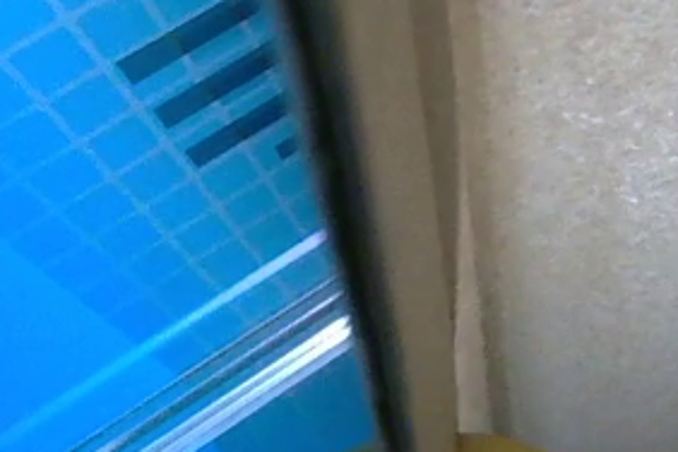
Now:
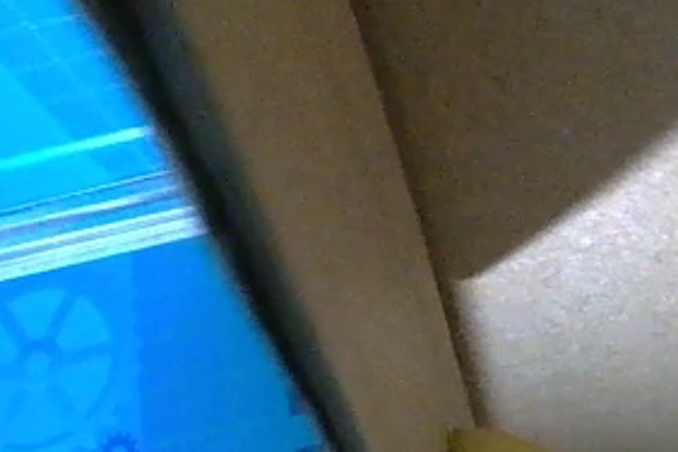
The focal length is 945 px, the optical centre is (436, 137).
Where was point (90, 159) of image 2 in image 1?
[152, 361]
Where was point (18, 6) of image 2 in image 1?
[77, 222]
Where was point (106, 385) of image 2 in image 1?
out of view
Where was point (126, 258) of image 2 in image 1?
[211, 448]
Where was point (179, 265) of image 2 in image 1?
[266, 434]
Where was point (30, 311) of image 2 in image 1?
out of view
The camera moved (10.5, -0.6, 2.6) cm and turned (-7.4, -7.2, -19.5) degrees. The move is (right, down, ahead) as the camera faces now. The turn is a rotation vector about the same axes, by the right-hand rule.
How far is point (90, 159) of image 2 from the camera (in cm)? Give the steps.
Match in image 1: (152, 361)
Lens distortion: small
Corrected for the turn = (152, 361) rotated by (7.4, 7.2, 19.5) degrees = (244, 150)
Parallax in x = 244 - 90 = 154 px
Pixels from centre = 244 - 436 = -192 px
Depth = (focal length * move right - pixels from centre * move ahead) / parallax = (945 * 10.5 - (-192) * 2.6) / 154 = (9922.5 - (-499.2)) / 154 = 10421.7 / 154 = 67.7 cm
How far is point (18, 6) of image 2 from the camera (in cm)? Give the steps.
Match in image 1: (77, 222)
Lens distortion: small
Corrected for the turn = (77, 222) rotated by (7.4, 7.2, 19.5) degrees = (217, 0)
Parallax in x = 217 - 18 = 199 px
Pixels from centre = 217 - 436 = -219 px
Depth = (focal length * move right - pixels from centre * move ahead) / parallax = (945 * 10.5 - (-219) * 2.6) / 199 = (9922.5 - (-569.4)) / 199 = 10491.9 / 199 = 52.7 cm
